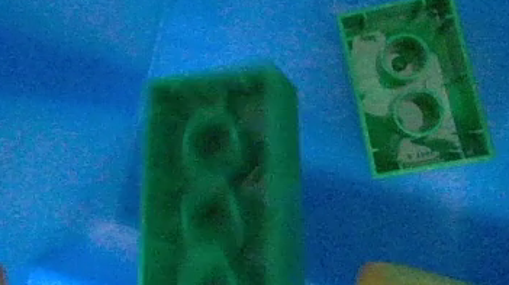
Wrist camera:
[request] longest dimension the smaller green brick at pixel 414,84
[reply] 4.9 centimetres
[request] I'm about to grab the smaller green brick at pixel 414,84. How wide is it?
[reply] 3.3 centimetres
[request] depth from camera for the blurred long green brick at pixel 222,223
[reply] 9.9 centimetres
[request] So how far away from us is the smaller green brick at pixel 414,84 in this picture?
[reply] 16.7 centimetres
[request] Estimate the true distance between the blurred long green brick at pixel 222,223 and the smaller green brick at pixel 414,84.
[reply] 9.6 centimetres
